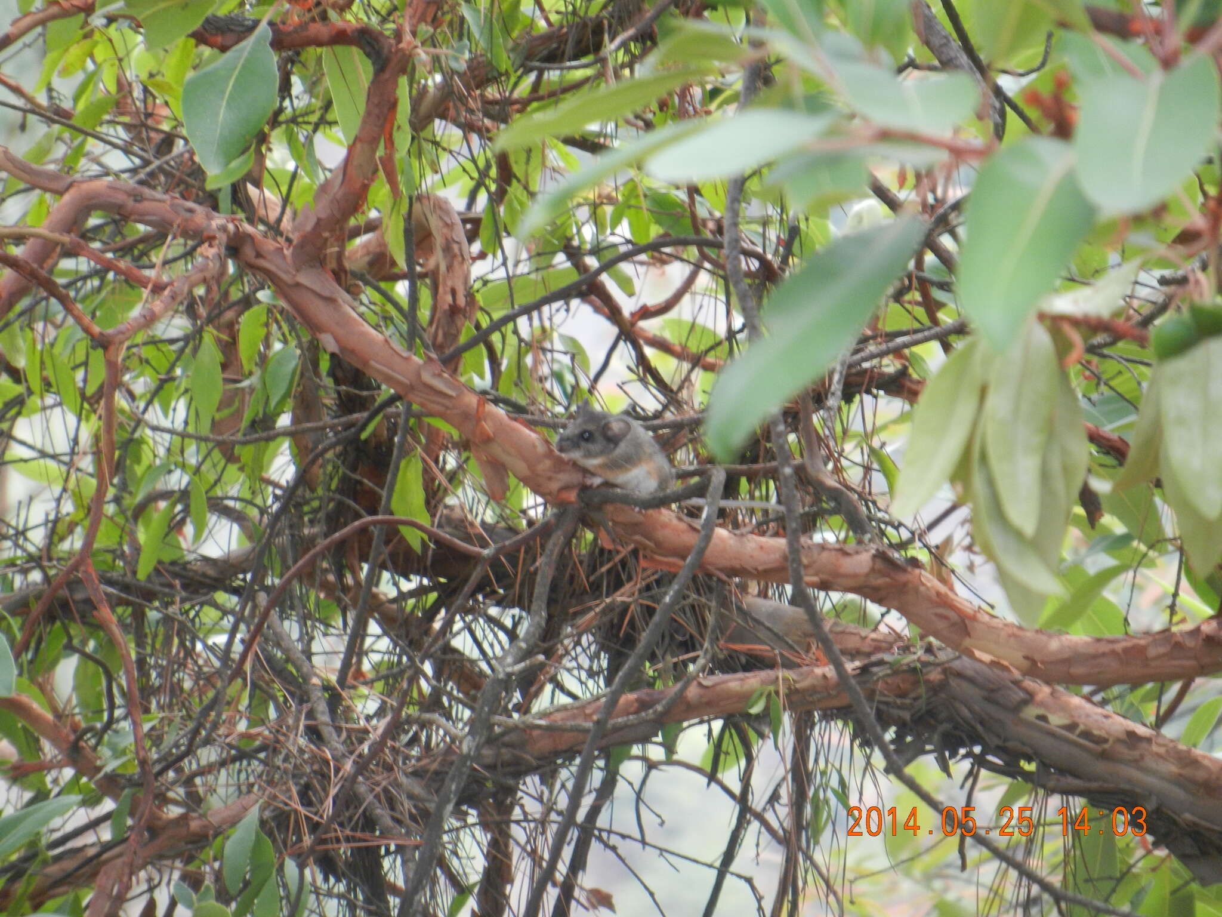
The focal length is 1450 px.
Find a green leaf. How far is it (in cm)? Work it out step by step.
Pixel: (809, 328)
Opposite edges: (709, 448), (907, 218)
Apparent size = sqrt((907 - 709)^2 + (448 - 218)^2) = 303 px
True size ≈ 9.7 cm
Depth = focal length * true size / apparent size = 1450 * 9.7 / 303 = 46.4 cm
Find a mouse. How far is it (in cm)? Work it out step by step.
Pixel: (616, 450)
Opposite edges: (568, 424), (673, 482)
Apparent size = sqrt((673 - 568)^2 + (482 - 424)^2) = 120 px
True size ≈ 8.3 cm
Depth = focal length * true size / apparent size = 1450 * 8.3 / 120 = 100.3 cm
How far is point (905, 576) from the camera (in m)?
0.724
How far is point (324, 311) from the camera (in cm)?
69.0
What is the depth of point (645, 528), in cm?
75.6
